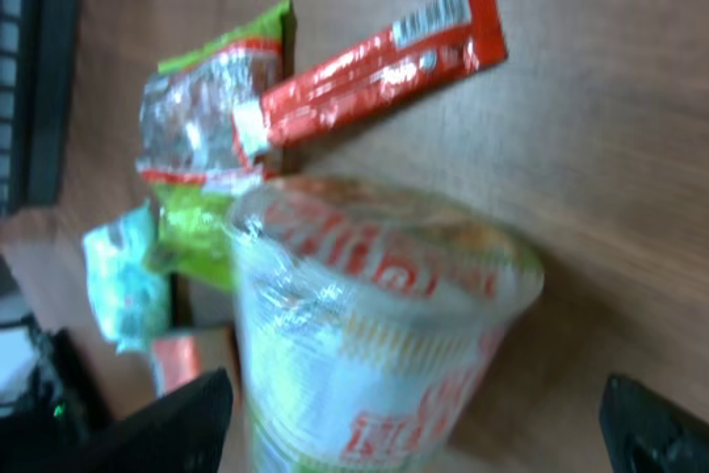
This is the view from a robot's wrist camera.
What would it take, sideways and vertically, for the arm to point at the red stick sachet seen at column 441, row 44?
Roughly 0.4 inches to the right and 2.8 inches up.
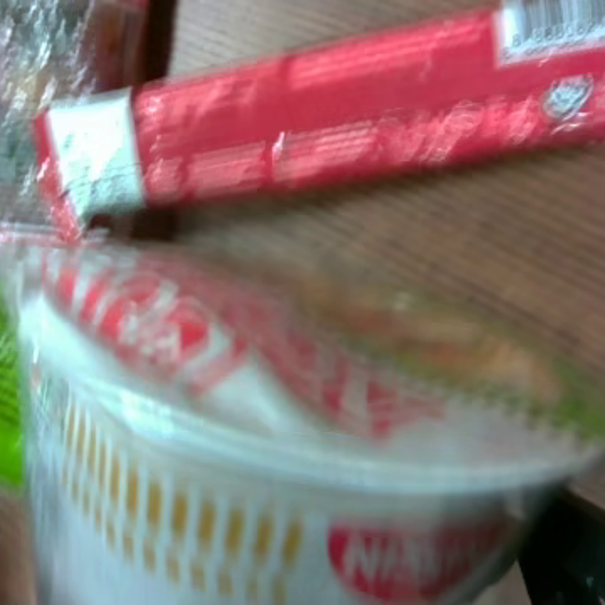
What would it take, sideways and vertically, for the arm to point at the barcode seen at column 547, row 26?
Roughly 2.4 inches to the right and 3.0 inches up.
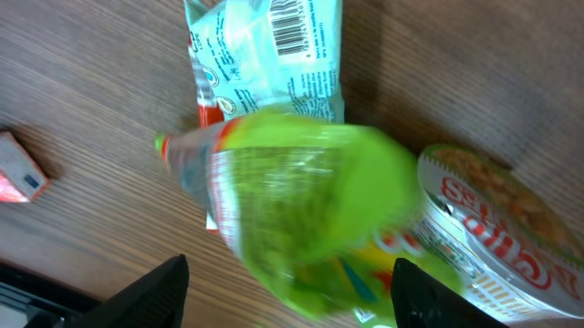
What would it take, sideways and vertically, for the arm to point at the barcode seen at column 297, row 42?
Roughly 0.1 inches to the right and 2.6 inches up.
